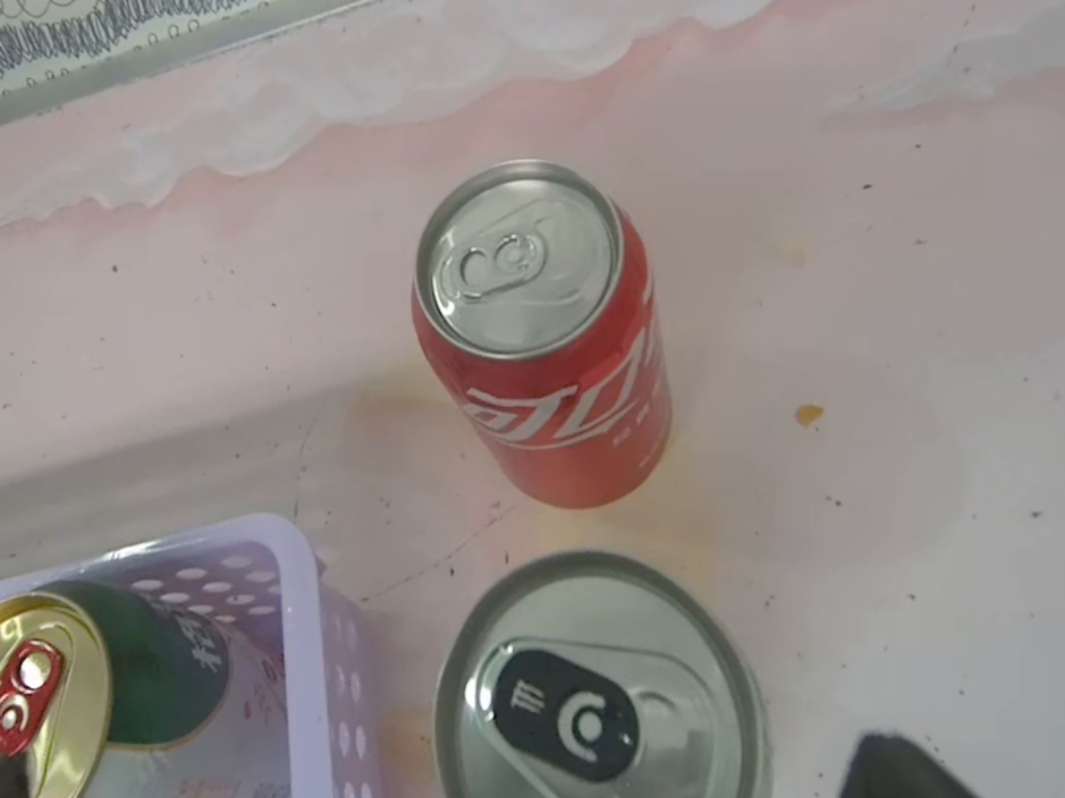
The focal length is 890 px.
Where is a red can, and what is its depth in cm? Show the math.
Position in the image: (539, 291)
Edge pixels: (423, 352), (655, 320)
Apparent size = √((655 − 423)² + (352 − 320)²) = 234 px
Physical size ≈ 5.9 cm
Depth = focal length × physical size / apparent size = 890 × 5.9 / 234 = 22.4 cm
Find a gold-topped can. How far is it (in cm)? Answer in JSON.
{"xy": [116, 687], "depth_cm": 20.5}
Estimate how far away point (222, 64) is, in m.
0.462
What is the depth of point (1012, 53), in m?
0.338
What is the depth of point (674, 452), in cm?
30.9
